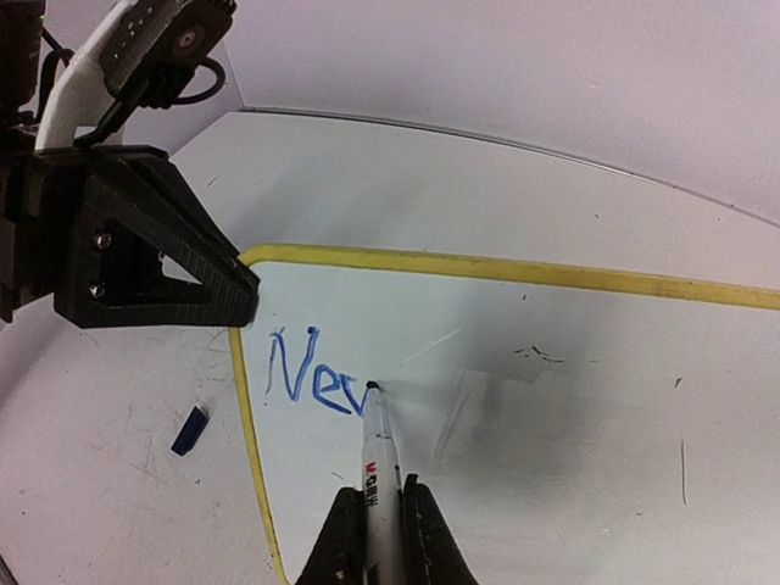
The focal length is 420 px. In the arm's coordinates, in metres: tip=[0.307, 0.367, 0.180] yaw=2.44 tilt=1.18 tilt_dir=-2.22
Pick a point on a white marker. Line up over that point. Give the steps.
White marker: at (379, 457)
Where the gripper would land: (423, 564)
Offset right in the picture ≈ -0.003 m
Offset up in the picture ≈ 0.014 m
Picture right, in the arm's axes = (cos(yaw), sin(yaw)) = (cos(2.44), sin(2.44)) = (-0.764, 0.645)
Picture up, in the arm's axes = (-sin(yaw), cos(yaw)) = (-0.645, -0.764)
Move = offset right × picture right + offset up × picture up = -0.003 × (-0.764, 0.645) + 0.014 × (-0.645, -0.764) = (-0.007, -0.013) m
Goal = tip + move = (0.307, 0.367) + (-0.007, -0.013) = (0.300, 0.354) m
Length of the move = √((-0.007)² + (-0.013)²) = 0.015 m
Lined up already (within 0.02 m)? 0.015 < 0.02, so yes
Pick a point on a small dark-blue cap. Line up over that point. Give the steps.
Small dark-blue cap: at (190, 430)
Where the gripper would land: (423, 564)
Offset right in the picture ≈ -0.180 m
Offset up in the picture ≈ 0.097 m
Picture right, in the arm's axes = (cos(yaw), sin(yaw)) = (cos(2.44), sin(2.44)) = (-0.764, 0.645)
Picture up, in the arm's axes = (-sin(yaw), cos(yaw)) = (-0.645, -0.764)
Move = offset right × picture right + offset up × picture up = -0.180 × (-0.764, 0.645) + 0.097 × (-0.645, -0.764) = (0.075, -0.190) m
Goal = tip + move = (0.307, 0.367) + (0.075, -0.190) = (0.382, 0.177) m
Length of the move = √(0.075² + (-0.190)²) = 0.204 m
Lined up already (within 0.02 m)? 0.204 ≥ 0.02, so no
